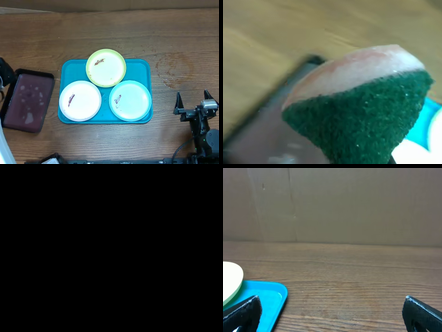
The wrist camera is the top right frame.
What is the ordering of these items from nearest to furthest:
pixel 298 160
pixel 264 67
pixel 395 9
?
pixel 298 160 → pixel 264 67 → pixel 395 9

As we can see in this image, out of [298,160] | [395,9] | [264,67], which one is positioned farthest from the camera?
[395,9]

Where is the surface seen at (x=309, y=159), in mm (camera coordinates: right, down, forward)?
(-44, 155, 393)

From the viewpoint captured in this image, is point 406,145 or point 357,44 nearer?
point 406,145

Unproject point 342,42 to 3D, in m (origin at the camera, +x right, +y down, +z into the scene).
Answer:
(0.025, -0.098, 0.462)

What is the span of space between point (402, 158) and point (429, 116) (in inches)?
4.69

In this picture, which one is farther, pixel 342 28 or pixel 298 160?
pixel 342 28

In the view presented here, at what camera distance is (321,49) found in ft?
1.489

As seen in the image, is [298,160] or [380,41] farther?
[380,41]

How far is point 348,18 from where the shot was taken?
1.571 feet

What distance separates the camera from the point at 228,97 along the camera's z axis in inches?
16.41

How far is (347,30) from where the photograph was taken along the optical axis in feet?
1.545

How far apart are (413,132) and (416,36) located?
0.831 ft

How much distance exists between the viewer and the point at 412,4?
50.4 centimetres

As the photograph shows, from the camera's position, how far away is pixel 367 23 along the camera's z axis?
1.572ft

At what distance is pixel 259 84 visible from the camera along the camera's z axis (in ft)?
1.399

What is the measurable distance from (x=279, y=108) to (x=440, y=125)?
0.368m

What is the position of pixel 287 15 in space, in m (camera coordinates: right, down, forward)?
(-0.105, -0.161, 0.471)

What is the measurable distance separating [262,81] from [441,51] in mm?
454

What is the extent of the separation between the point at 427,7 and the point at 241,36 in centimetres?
49.1

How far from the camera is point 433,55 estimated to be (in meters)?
0.469

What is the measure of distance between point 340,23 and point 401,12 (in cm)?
17.7

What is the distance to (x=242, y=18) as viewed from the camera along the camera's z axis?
460 millimetres
